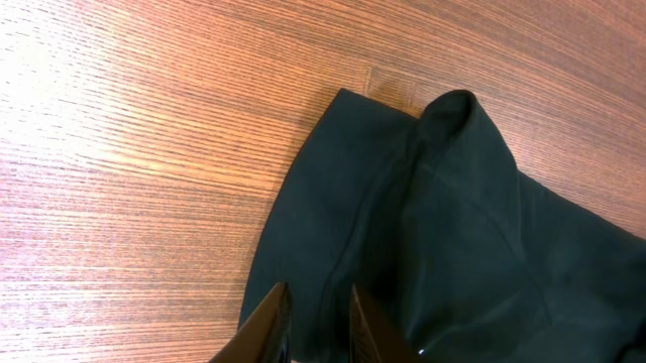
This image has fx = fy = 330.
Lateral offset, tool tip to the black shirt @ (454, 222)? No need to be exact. 10 centimetres to the right.
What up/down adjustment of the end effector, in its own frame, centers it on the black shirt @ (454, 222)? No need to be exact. 7 centimetres down.
